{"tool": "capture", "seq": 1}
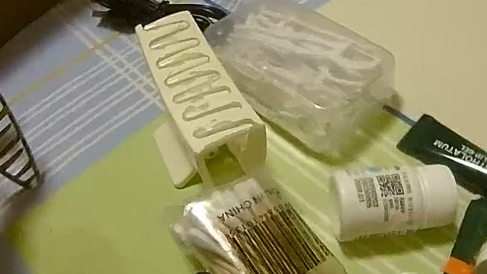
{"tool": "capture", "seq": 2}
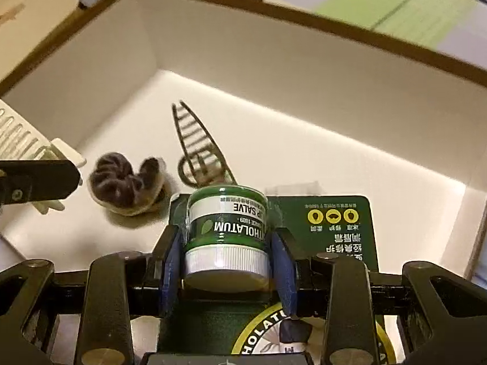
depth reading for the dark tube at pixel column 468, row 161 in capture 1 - 21 cm
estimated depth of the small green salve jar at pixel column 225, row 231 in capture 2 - 13 cm
